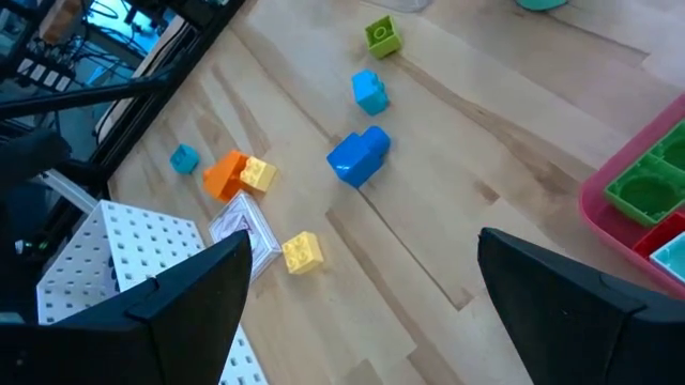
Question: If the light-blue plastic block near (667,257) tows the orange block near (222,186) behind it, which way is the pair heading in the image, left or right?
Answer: right

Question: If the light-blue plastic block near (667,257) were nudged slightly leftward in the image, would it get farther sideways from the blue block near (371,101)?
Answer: no

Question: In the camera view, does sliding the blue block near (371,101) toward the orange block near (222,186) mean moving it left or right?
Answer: left

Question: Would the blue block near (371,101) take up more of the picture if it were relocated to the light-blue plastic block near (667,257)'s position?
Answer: yes

